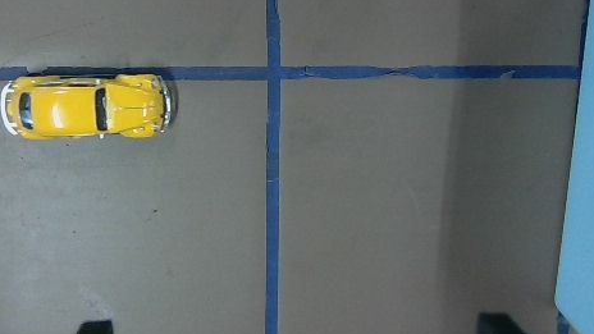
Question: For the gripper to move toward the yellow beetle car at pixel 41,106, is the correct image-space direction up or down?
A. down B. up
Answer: B.

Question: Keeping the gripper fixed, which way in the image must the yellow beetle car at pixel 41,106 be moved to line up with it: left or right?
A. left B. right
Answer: B.

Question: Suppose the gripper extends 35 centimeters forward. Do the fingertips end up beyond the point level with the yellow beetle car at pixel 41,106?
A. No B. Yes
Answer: B.

